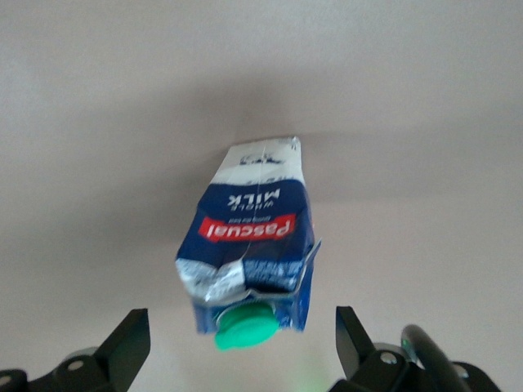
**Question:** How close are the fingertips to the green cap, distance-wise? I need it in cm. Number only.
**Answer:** 0.7

